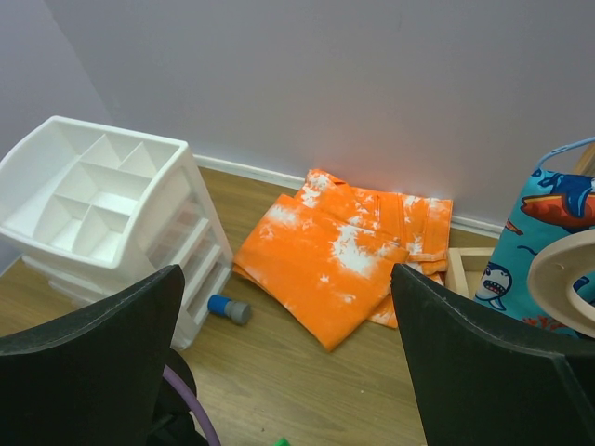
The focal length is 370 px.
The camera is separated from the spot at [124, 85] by 30.4 inches.
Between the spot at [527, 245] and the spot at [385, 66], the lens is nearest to the spot at [527, 245].
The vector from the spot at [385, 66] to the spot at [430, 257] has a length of 11.6 inches.
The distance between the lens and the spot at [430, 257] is 22.5 inches.
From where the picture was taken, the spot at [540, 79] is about 17.8 inches away.
